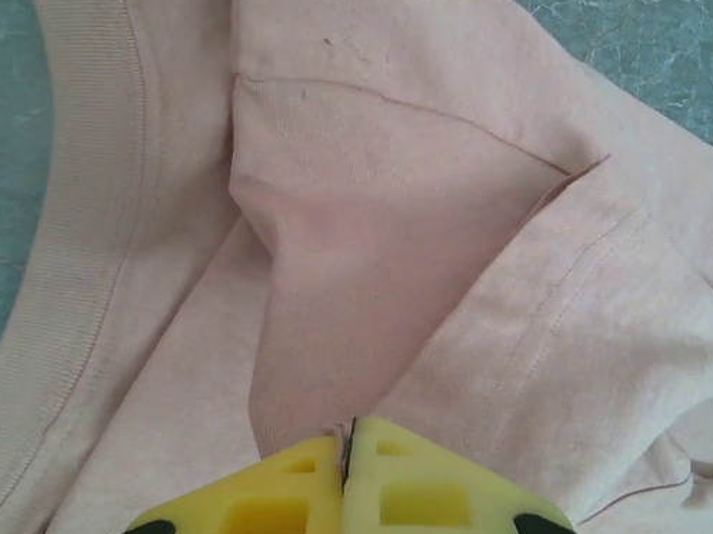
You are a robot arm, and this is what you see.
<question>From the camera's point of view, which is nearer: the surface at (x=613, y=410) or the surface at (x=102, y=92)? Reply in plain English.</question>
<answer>The surface at (x=102, y=92) is nearer.</answer>
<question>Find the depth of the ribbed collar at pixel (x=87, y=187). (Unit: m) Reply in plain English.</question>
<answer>The camera is 0.151 m from the ribbed collar at pixel (x=87, y=187).</answer>
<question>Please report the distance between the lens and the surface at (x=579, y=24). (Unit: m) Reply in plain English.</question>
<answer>Around 0.216 m.</answer>
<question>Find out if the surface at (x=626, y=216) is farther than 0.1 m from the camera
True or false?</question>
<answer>true</answer>
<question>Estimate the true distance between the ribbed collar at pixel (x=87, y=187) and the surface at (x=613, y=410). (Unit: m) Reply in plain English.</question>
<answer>Somewhere around 0.173 m.</answer>
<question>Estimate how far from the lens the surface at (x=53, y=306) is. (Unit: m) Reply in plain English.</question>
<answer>Its depth is about 0.150 m.</answer>
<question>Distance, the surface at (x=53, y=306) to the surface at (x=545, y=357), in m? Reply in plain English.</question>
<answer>0.145 m</answer>
